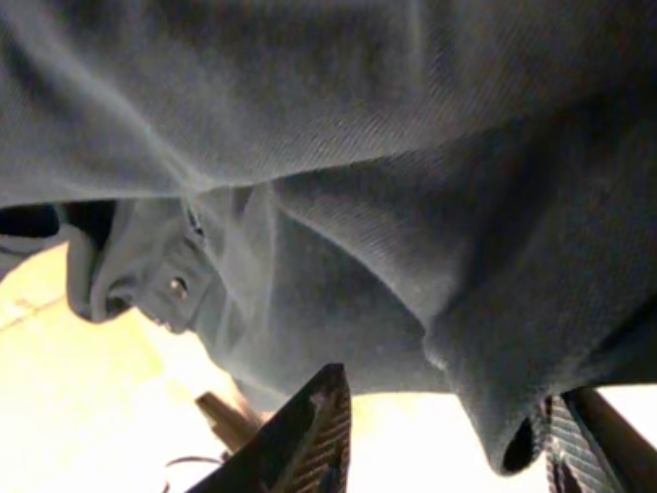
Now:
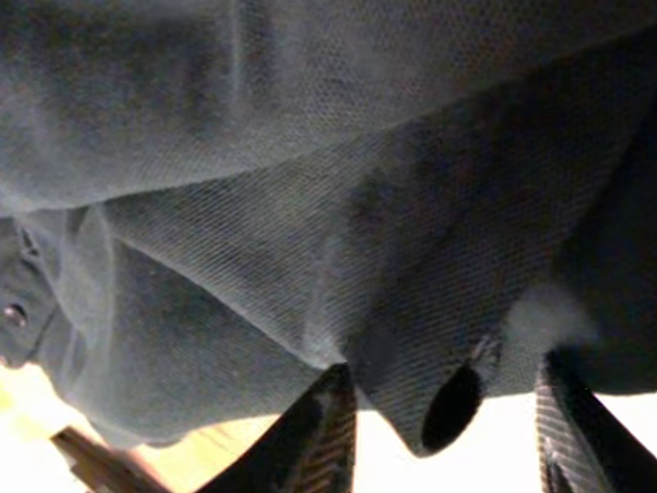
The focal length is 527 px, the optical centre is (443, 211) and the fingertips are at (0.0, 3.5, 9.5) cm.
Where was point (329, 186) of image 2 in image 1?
[490, 167]
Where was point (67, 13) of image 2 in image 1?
[250, 9]
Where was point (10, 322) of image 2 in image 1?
[175, 294]
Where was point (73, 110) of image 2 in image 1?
[259, 96]
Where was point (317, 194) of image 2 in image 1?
[477, 175]
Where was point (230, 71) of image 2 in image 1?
[410, 52]
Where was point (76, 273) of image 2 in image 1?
[239, 250]
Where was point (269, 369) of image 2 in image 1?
[409, 348]
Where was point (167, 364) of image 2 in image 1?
[318, 336]
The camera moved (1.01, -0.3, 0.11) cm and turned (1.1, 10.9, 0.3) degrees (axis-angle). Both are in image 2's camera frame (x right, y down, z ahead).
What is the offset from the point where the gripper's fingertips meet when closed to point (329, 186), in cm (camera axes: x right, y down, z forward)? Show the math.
In image 1: (490, 167)
Lens distortion: small
With the camera's turn undone = (490, 167) rotated by (-1.1, -10.9, -0.3) degrees = (389, 177)
Disparity in x = 389 - 329 = 60 px
Pixels from centre = 389 - 443 = -54 px
Depth = (focal length * move right - pixels from centre * move ahead) / disparity = (527 * 1.01 - (-54) * 0.11) / 60 = (532.27 - (-5.94)) / 60 = 538.21 / 60 = 9.0 cm
Right of the camera = (x - centre x) * depth / focal length = (329 - 443) * 9.0 / 527 = -1.9 cm
Down from the camera = (y - centre y) * depth / focal length = (186 - 211) * 9.0 / 527 = -0.4 cm
Offset = (right, down, depth) - fingertips = (-1.9, -0.4, 9.0) - (0.0, 3.5, 9.5) = (-1.9, -3.9, -0.5) cm
Between the fingers? no
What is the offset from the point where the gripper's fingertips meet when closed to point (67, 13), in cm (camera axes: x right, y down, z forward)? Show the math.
In image 1: (250, 9)
Lens distortion: small
With the camera's turn undone = (250, 9) rotated by (-1.1, -10.9, -0.3) degrees = (127, 3)
Disparity in x = 127 - 67 = 60 px
Pixels from centre = 127 - 443 = -316 px
Depth = (focal length * move right - pixels from centre * move ahead) / disparity = (527 * 1.01 - (-316) * 0.11) / 60 = (532.27 - (-34.76)) / 60 = 567.03 / 60 = 9.5 cm
Right of the camera = (x - centre x) * depth / focal length = (67 - 443) * 9.5 / 527 = -6.8 cm
Down from the camera = (y - centre y) * depth / focal length = (13 - 211) * 9.5 / 527 = -3.6 cm
Offset = (right, down, depth) - fingertips = (-6.8, -3.6, 9.5) - (0.0, 3.5, 9.5) = (-6.8, -7.1, 0.0) cm
Between the fingers? no
